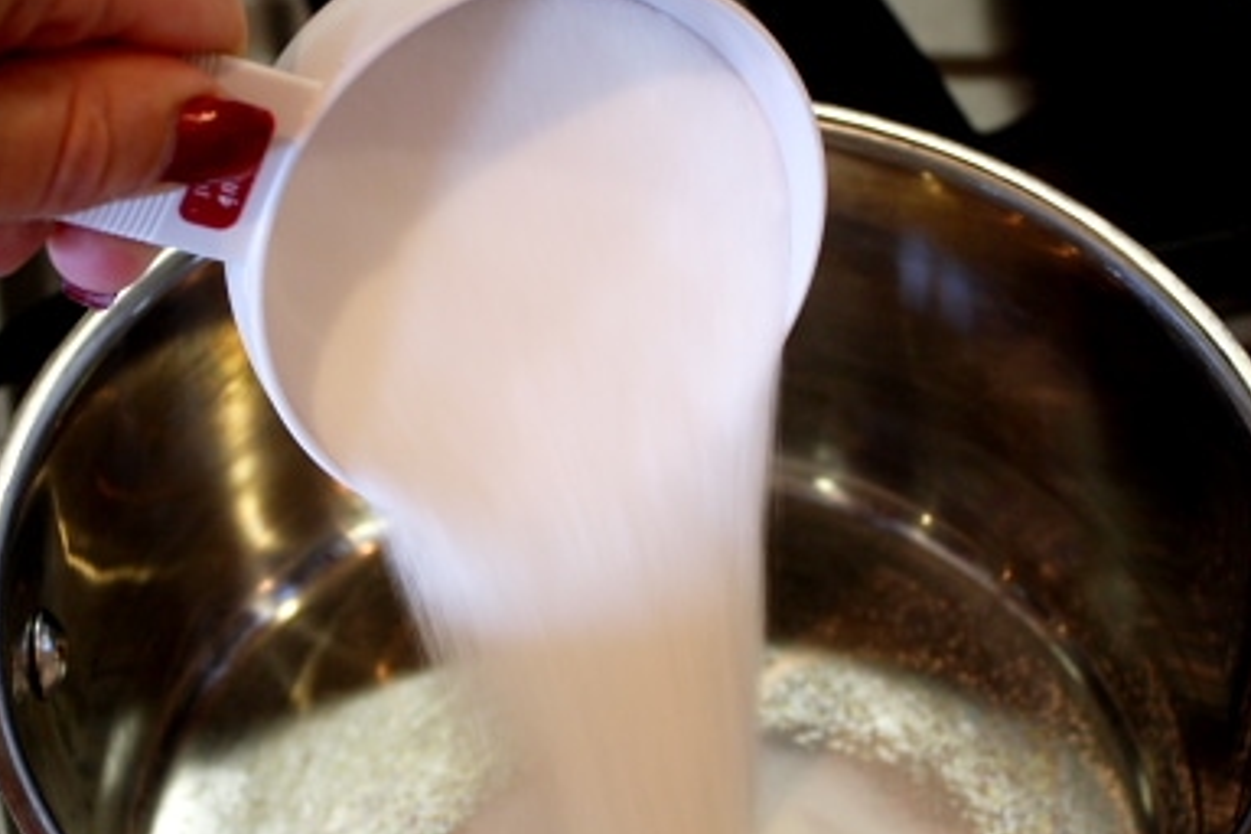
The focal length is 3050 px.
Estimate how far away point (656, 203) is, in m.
0.494
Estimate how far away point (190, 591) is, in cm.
58.8
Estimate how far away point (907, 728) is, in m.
0.569
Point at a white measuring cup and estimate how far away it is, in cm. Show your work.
Position in the image: (379, 223)
Edges: (73, 223), (763, 27)
Span in pixels = sqrt((763 - 73)**2 + (223 - 27)**2) = 717 px
Real span ~ 10.5 cm
Depth = focal length * real span / span in pixels = 3050 * 10.5 / 717 = 44.7 cm
